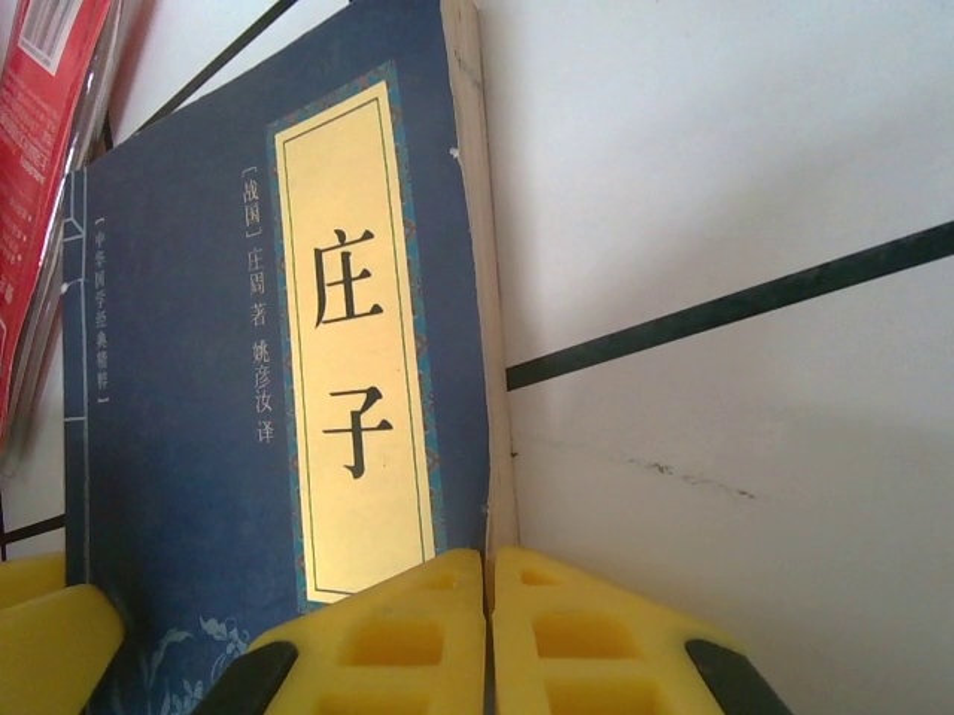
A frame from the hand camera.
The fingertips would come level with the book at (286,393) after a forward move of 1.2 inches.
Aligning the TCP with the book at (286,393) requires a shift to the left.
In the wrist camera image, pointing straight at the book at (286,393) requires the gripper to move up.
